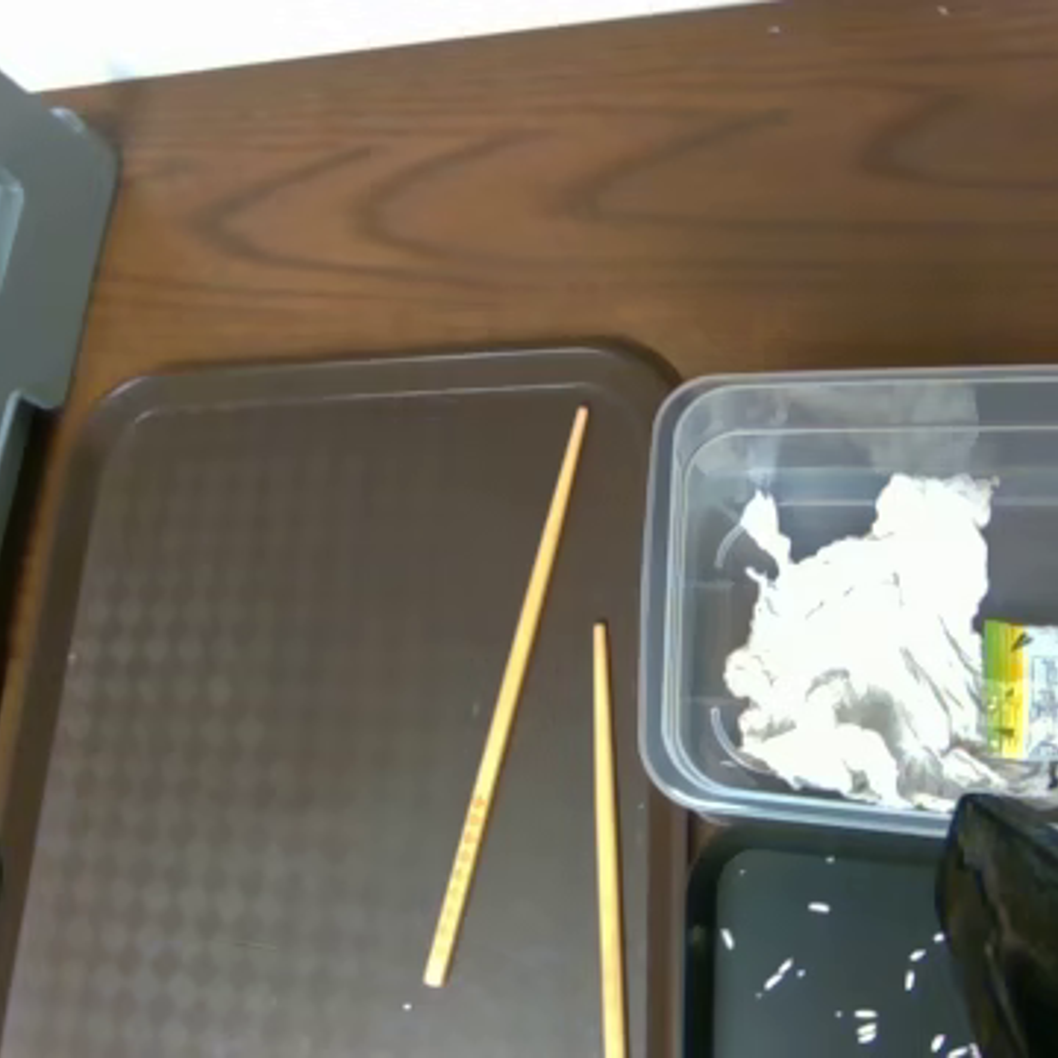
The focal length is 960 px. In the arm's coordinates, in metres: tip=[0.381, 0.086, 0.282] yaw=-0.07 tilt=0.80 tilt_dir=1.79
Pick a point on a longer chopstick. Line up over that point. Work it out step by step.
Longer chopstick: at (571, 456)
Spot straight below the gripper: (672, 860)
Error right in the picture: about -0.032 m
Error up in the picture: about 0.163 m
Picture right, in the arm's axes = (cos(yaw), sin(yaw)) = (cos(-0.07), sin(-0.07)) = (0.998, -0.070)
Picture up, in the arm's axes = (-sin(yaw), cos(yaw)) = (0.070, 0.998)
Move = error right * picture right + error up * picture up = -0.032 * (0.998, -0.070) + 0.163 * (0.070, 0.998) = (-0.021, 0.165) m
New position = tip + move = (0.381, 0.086) + (-0.021, 0.165) = (0.360, 0.251) m
Distance to move = sqrt((-0.021)^2 + 0.165^2) = 0.166 m
Lined up already (within 0.02 m)? 0.166 >= 0.02, so no
